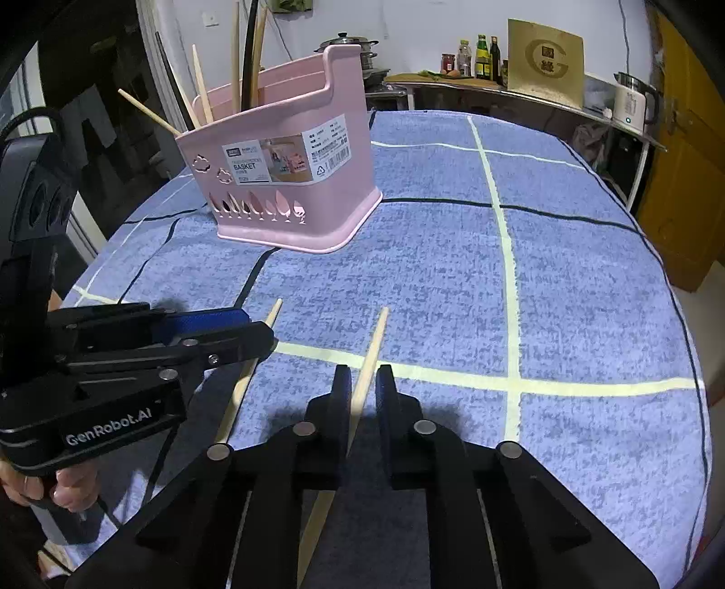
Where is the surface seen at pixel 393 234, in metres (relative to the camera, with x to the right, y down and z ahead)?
(0.023, -0.049, 0.192)

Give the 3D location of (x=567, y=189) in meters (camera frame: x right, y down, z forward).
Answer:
(0.218, -0.121, 0.215)

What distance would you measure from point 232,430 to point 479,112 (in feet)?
4.825

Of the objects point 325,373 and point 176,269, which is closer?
point 325,373

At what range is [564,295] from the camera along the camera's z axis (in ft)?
0.448

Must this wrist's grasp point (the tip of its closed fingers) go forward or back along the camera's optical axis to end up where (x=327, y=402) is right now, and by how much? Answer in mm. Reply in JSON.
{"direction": "back", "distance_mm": 36}

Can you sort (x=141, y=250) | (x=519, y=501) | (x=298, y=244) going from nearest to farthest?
(x=519, y=501) → (x=298, y=244) → (x=141, y=250)

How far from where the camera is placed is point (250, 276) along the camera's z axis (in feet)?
0.623

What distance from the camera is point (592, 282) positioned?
0.450 feet

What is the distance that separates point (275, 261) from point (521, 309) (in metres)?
0.166

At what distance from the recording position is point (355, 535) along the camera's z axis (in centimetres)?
8.3

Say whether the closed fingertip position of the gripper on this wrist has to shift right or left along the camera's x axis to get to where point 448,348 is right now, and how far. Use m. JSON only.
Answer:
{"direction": "right", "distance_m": 0.042}

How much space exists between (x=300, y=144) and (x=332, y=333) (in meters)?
0.109

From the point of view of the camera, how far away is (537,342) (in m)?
0.123

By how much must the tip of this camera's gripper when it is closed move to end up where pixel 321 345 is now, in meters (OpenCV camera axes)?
(-0.021, -0.015, 0.015)

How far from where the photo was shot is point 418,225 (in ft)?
0.643

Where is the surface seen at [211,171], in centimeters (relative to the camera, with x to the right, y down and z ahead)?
(-11.9, -10.6, 18.2)

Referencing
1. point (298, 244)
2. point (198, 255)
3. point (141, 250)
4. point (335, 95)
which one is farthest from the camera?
point (141, 250)

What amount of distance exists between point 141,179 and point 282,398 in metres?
3.688

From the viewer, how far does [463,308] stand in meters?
0.145

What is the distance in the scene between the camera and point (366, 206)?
21.6 centimetres

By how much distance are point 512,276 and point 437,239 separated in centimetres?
5.7

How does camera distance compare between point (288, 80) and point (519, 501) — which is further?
point (288, 80)

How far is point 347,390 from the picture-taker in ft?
0.331

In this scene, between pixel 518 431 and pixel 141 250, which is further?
pixel 141 250

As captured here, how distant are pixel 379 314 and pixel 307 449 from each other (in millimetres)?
91

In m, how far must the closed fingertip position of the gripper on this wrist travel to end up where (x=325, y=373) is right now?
0.019
